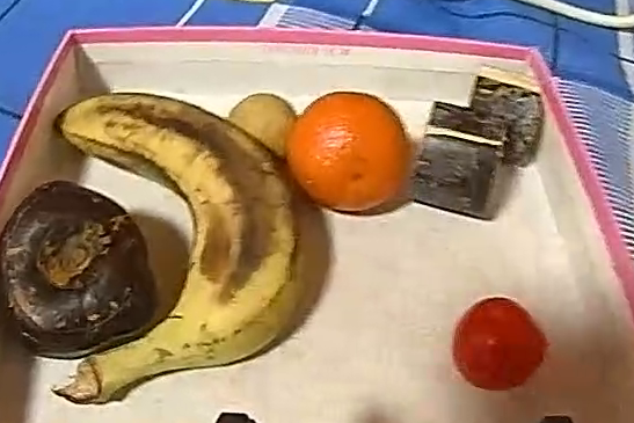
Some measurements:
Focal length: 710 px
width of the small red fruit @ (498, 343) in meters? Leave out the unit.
0.025
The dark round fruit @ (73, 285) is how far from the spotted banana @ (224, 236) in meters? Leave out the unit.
0.045
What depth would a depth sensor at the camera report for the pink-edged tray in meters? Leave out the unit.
0.236
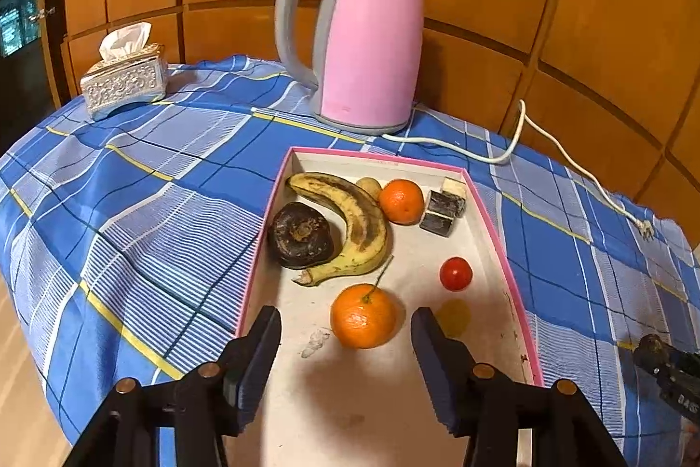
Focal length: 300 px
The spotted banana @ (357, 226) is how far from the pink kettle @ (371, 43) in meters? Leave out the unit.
0.219
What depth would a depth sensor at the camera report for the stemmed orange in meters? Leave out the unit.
0.164
